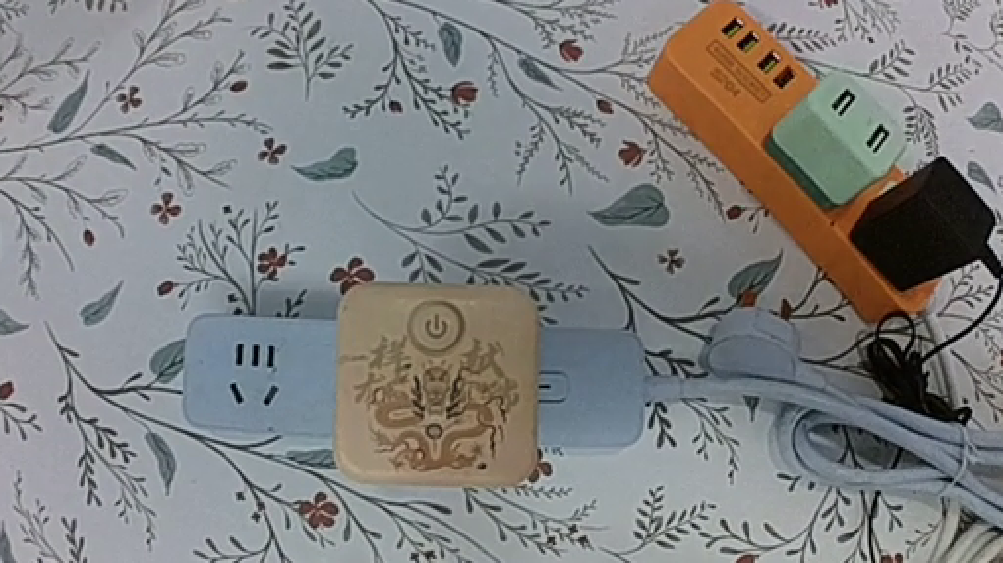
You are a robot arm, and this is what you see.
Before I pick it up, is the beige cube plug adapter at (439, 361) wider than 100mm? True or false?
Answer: False.
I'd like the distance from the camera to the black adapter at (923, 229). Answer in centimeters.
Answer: About 21.1cm.
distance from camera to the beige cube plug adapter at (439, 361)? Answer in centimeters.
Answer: About 18.0cm.
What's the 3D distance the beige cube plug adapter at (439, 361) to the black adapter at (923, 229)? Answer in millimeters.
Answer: About 179mm.
